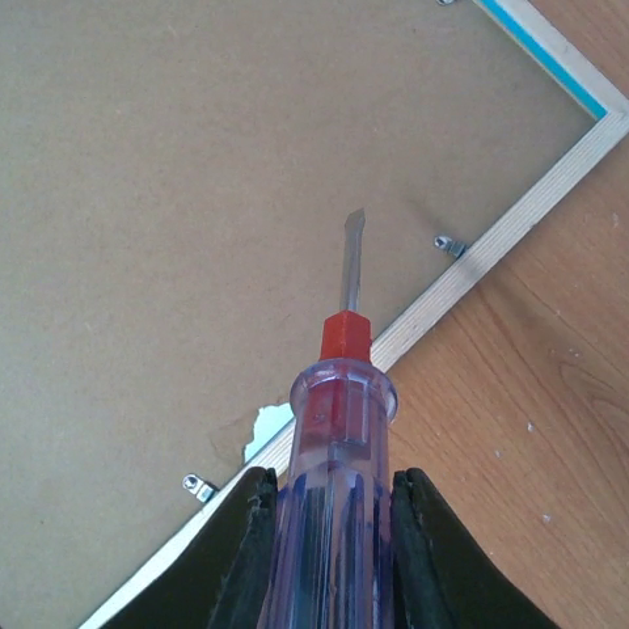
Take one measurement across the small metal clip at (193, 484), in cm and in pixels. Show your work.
Real size ~ 1.7 cm
Endpoints: (184, 478), (211, 496)
Size in pixels = sqrt((211 - 184)**2 + (496 - 478)**2) = 32 px
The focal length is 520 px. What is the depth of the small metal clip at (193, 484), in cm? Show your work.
Depth = focal length * real size / size in pixels = 520 * 1.7 / 32 = 27.6 cm
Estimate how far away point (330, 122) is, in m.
0.28
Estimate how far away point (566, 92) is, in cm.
29.4
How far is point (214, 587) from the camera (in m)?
0.06
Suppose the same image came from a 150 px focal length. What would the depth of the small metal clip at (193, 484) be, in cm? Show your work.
Depth = focal length * real size / size in pixels = 150 * 1.7 / 32 = 8.0 cm
